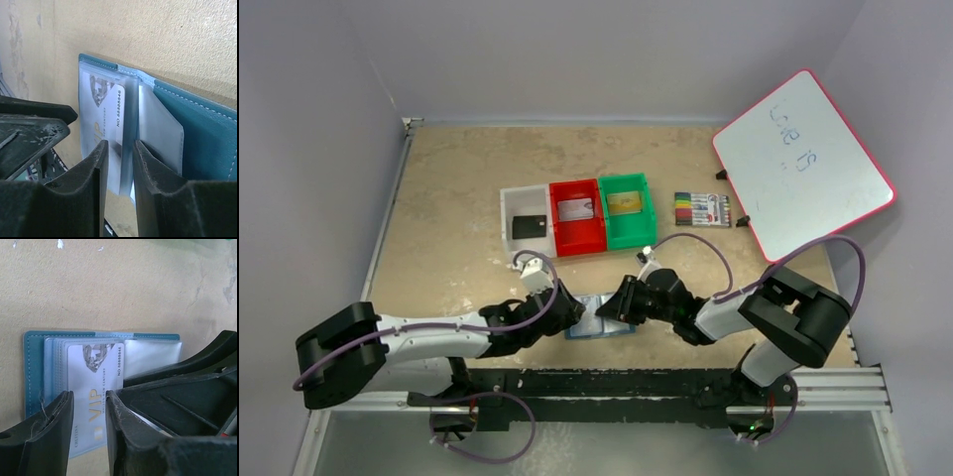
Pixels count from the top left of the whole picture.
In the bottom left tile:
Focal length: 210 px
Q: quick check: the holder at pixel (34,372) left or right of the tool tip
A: left
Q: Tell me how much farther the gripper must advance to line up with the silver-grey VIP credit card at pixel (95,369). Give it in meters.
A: 0.025 m
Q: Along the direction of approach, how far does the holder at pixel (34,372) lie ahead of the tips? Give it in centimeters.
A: 1.5 cm
